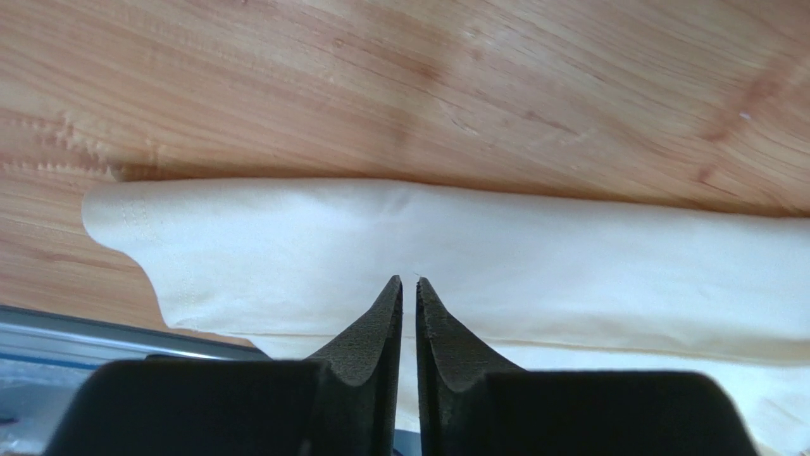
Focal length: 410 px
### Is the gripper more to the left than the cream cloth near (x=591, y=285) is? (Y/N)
Y

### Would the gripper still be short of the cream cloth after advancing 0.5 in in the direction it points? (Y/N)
Y

